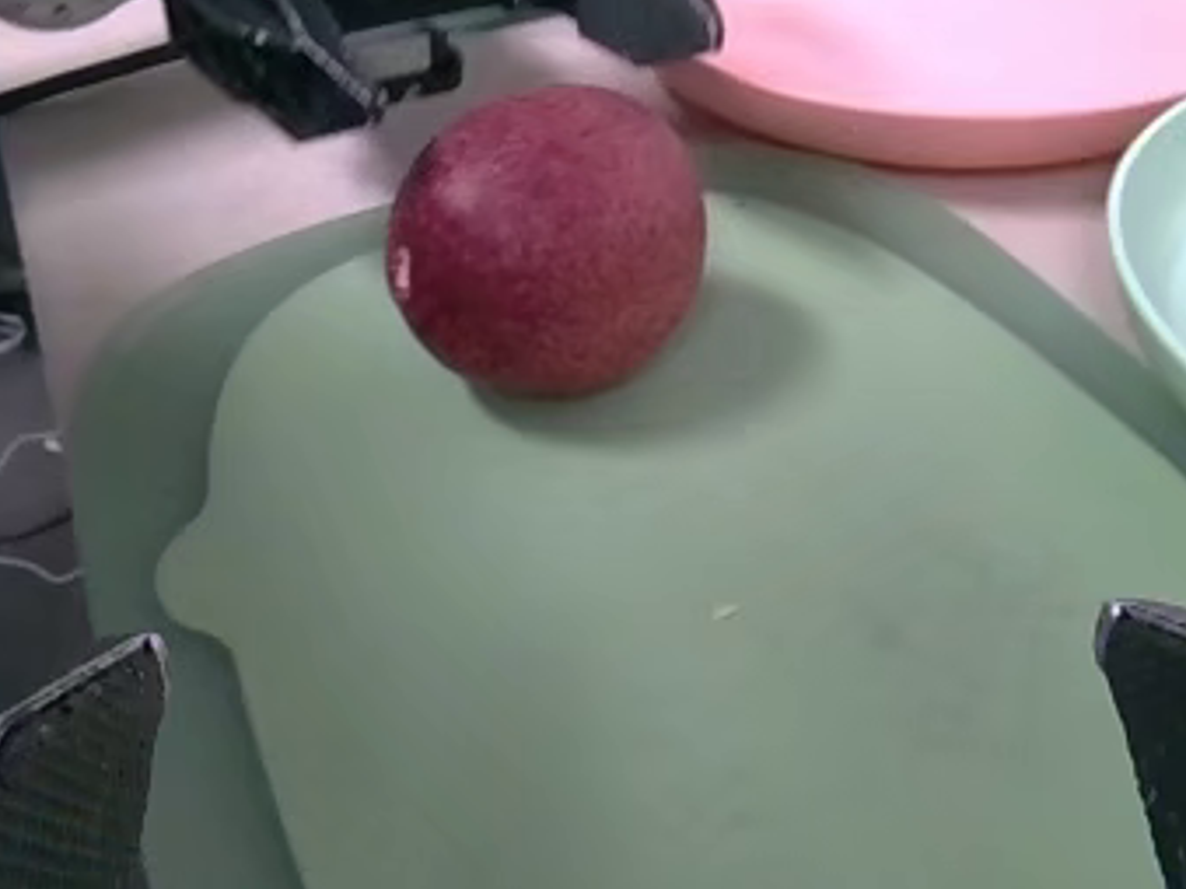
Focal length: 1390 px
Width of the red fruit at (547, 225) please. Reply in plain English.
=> I'd estimate 6.1 centimetres.
